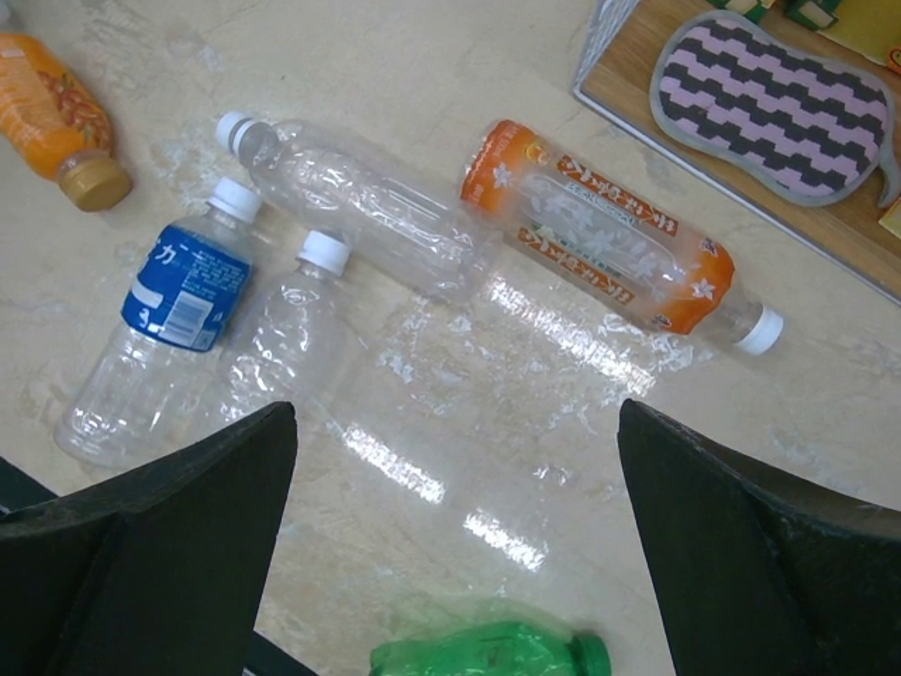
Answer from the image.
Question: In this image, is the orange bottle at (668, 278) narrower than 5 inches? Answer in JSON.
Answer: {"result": true}

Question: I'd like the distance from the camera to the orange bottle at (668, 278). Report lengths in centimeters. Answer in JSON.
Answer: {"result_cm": 32.8}

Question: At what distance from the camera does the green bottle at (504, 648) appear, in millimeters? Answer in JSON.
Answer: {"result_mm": 358}

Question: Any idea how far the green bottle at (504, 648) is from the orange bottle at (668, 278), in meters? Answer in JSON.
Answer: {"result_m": 0.257}

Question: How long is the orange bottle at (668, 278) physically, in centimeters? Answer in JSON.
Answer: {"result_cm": 21.7}

